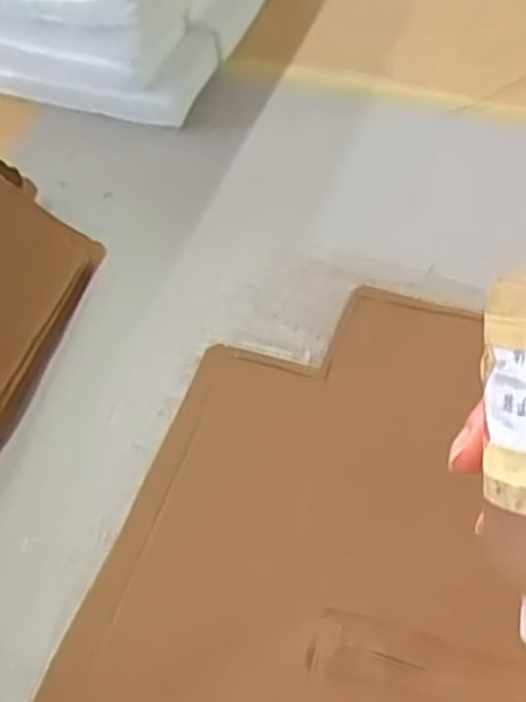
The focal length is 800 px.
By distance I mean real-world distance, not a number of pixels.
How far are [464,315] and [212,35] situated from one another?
0.237 meters

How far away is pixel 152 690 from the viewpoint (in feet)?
0.929

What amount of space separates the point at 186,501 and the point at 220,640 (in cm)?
6.3

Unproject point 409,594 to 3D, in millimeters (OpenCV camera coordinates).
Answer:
(56, 94, 298)

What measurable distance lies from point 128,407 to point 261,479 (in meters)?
0.071

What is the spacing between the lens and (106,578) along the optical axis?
0.313 meters

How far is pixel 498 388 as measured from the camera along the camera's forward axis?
0.230 m

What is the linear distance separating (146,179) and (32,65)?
9.2 cm

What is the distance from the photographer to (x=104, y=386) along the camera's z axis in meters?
0.370

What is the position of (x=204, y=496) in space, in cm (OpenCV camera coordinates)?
(-2.4, 6.2, 33.4)

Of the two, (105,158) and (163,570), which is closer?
(163,570)

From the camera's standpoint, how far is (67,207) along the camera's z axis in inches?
17.39

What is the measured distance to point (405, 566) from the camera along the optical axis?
0.304 m

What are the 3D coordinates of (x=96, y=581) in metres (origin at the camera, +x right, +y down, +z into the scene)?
(-0.065, 0.092, 0.313)

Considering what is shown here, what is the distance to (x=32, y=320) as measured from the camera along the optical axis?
384 mm

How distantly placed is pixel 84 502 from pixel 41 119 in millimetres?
241

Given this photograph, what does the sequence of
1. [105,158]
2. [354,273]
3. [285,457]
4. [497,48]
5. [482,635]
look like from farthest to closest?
[497,48] > [105,158] > [354,273] > [285,457] > [482,635]

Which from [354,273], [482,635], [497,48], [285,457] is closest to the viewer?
[482,635]

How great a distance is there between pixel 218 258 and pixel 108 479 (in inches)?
5.15

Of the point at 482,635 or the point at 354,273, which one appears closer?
the point at 482,635

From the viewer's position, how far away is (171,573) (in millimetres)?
312

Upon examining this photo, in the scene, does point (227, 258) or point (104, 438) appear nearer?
point (104, 438)

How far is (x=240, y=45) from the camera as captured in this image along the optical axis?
1.632ft
